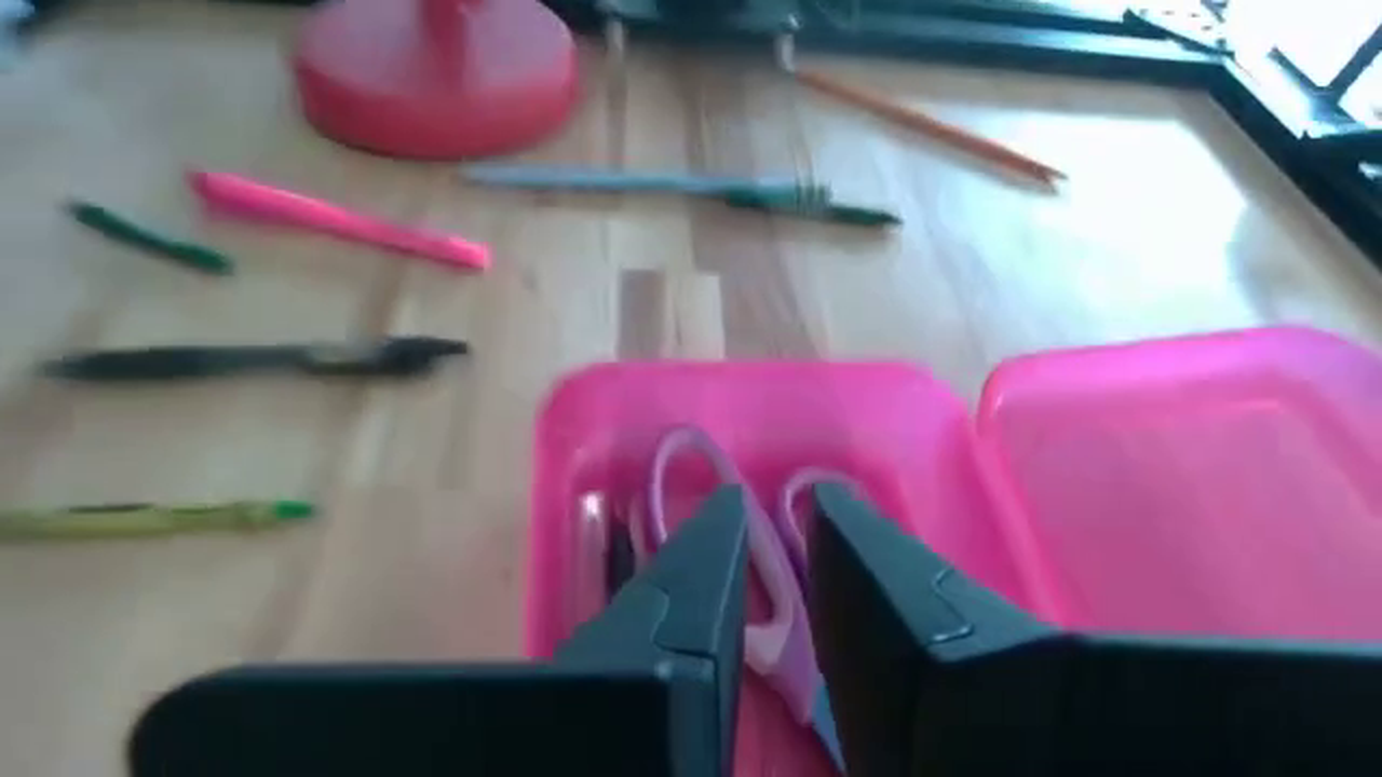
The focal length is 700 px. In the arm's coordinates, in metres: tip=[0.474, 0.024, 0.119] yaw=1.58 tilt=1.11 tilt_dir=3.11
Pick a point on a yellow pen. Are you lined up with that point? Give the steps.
Yellow pen: pixel (98, 521)
Spot straight below the gripper: (708, 742)
Offset right in the picture ≈ -0.184 m
Offset up in the picture ≈ 0.051 m
Picture right, in the arm's axes = (cos(yaw), sin(yaw)) = (cos(1.58), sin(1.58)) = (-0.009, 1.000)
Picture up, in the arm's axes = (-sin(yaw), cos(yaw)) = (-1.000, -0.009)
Move = offset right * picture right + offset up * picture up = -0.184 * (-0.009, 1.000) + 0.051 * (-1.000, -0.009) = (-0.049, -0.184) m
Target = tip + move = (0.474, 0.024) + (-0.049, -0.184) = (0.425, -0.160) m
Distance to move = sqrt((-0.049)^2 + (-0.184)^2) = 0.190 m
Lined up (within 0.02 m)? 0.190 >= 0.02, so no
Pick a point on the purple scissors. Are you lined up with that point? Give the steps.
Purple scissors: pixel (780, 655)
Spot straight below the gripper: (708, 742)
Offset right in the picture ≈ 0.019 m
Offset up in the picture ≈ 0.020 m
Picture right, in the arm's axes = (cos(yaw), sin(yaw)) = (cos(1.58), sin(1.58)) = (-0.009, 1.000)
Picture up, in the arm's axes = (-sin(yaw), cos(yaw)) = (-1.000, -0.009)
Move = offset right * picture right + offset up * picture up = 0.019 * (-0.009, 1.000) + 0.020 * (-1.000, -0.009) = (-0.020, 0.019) m
Target = tip + move = (0.474, 0.024) + (-0.020, 0.019) = (0.454, 0.043) m
Distance to move = sqrt((-0.020)^2 + 0.019^2) = 0.028 m
Lined up (within 0.02 m)? 0.028 >= 0.02, so no
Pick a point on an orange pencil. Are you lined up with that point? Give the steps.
Orange pencil: pixel (875, 104)
Spot straight below the gripper: (708, 742)
Offset right in the picture ≈ 0.098 m
Offset up in the picture ≈ 0.356 m
Picture right, in the arm's axes = (cos(yaw), sin(yaw)) = (cos(1.58), sin(1.58)) = (-0.009, 1.000)
Picture up, in the arm's axes = (-sin(yaw), cos(yaw)) = (-1.000, -0.009)
Move = offset right * picture right + offset up * picture up = 0.098 * (-0.009, 1.000) + 0.356 * (-1.000, -0.009) = (-0.357, 0.095) m
Target = tip + move = (0.474, 0.024) + (-0.357, 0.095) = (0.117, 0.119) m
Distance to move = sqrt((-0.357)^2 + 0.095^2) = 0.369 m
Lined up (within 0.02 m)? 0.369 >= 0.02, so no
